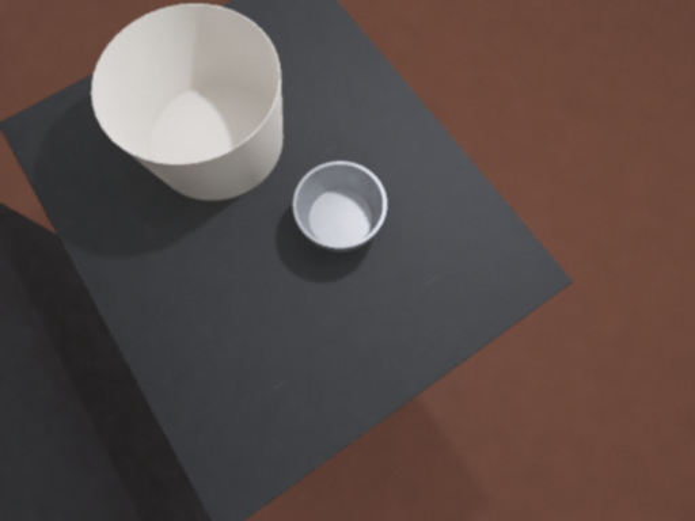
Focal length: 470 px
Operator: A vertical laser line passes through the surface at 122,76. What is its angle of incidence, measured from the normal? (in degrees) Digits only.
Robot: 84
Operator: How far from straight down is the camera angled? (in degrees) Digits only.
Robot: 16
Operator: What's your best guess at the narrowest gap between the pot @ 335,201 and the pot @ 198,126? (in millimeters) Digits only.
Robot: 66
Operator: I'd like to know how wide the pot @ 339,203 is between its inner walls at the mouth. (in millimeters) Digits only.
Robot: 127
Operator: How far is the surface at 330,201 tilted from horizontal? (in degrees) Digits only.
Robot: 0
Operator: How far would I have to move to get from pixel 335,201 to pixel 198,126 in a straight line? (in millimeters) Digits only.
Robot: 267
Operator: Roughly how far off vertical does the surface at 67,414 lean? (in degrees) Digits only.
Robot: 0
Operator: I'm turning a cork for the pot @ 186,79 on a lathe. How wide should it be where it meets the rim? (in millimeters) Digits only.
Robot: 251
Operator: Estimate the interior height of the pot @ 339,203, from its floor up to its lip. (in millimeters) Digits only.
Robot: 56
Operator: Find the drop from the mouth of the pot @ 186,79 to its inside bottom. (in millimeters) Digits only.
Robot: 151
